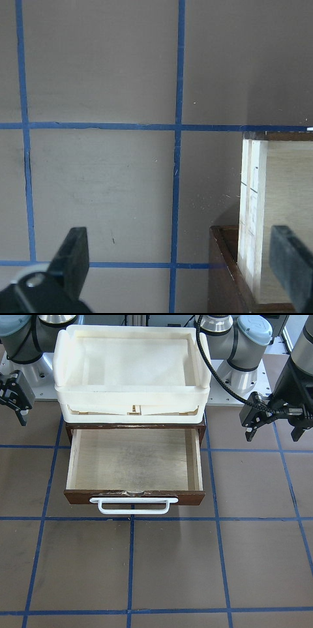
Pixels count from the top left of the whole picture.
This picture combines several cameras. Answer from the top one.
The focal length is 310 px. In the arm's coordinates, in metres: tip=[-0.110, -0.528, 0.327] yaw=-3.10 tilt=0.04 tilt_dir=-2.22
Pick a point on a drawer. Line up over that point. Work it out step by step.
Drawer: pixel (308, 215)
Spot straight below the gripper: (163, 144)
Offset right in the image: about 0.174 m
Offset up in the image: about -0.075 m
Image right, in the arm's axes = (cos(yaw), sin(yaw)) = (cos(-3.10), sin(-3.10)) = (-0.999, -0.042)
Image up, in the arm's axes = (-sin(yaw), cos(yaw)) = (0.042, -0.999)
Move = offset right * image right + offset up * image up = 0.174 * (-0.999, -0.042) + (-0.075) * (0.042, -0.999) = (-0.177, 0.068) m
Target = tip + move = (-0.110, -0.528) + (-0.177, 0.068) = (-0.287, -0.460) m
Distance to move = sqrt((-0.177)^2 + 0.068^2) = 0.190 m
Lined up before moving (within 0.02 m)? 0.190 >= 0.02, so no
